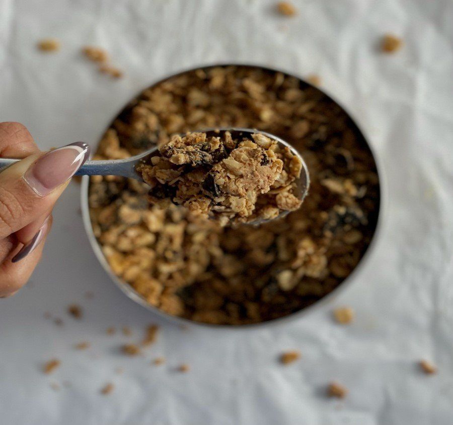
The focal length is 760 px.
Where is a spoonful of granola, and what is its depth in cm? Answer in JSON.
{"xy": [228, 175], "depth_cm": 26.3}
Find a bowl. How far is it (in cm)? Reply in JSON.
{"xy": [268, 322], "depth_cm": 33.1}
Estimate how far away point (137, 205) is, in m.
0.336
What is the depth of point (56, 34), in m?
0.360
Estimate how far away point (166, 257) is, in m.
0.343
